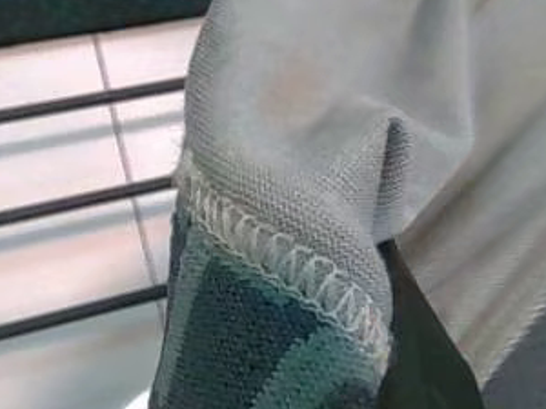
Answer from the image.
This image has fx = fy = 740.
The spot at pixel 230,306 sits 65 millimetres from the camera.
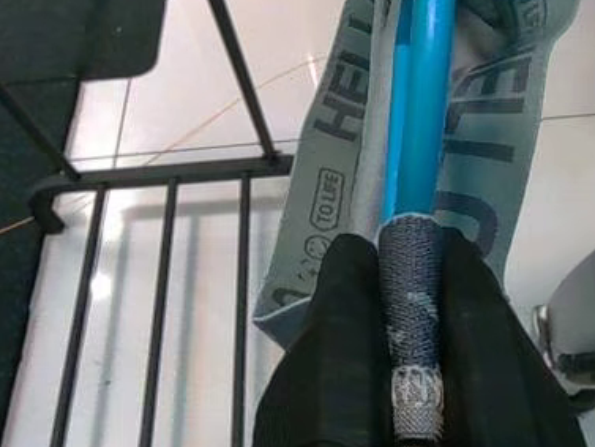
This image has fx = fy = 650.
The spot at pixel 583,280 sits 548 millimetres from the camera.
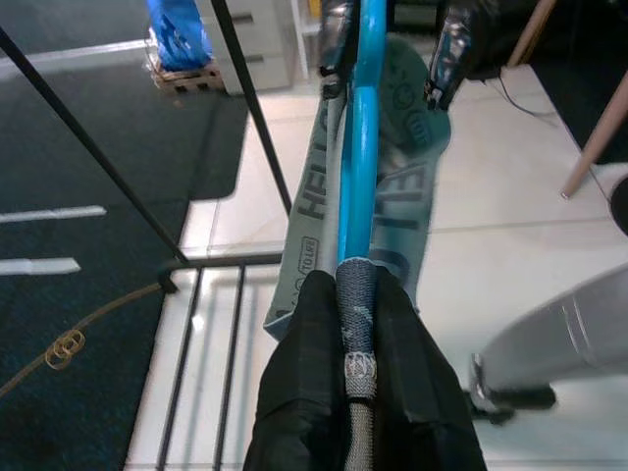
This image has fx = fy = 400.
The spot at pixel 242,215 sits 1141 millimetres from the camera.
